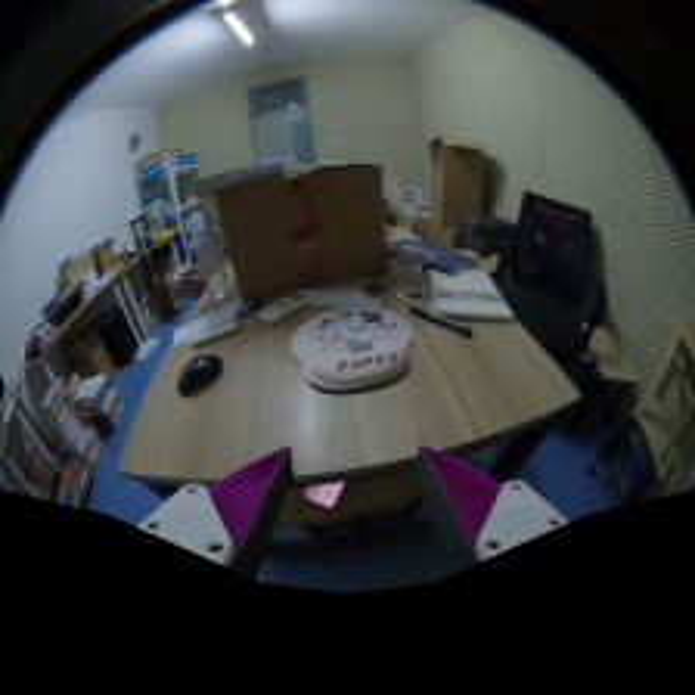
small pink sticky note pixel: (324, 491)
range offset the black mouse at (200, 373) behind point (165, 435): 8.9 cm
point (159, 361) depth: 177.9 cm
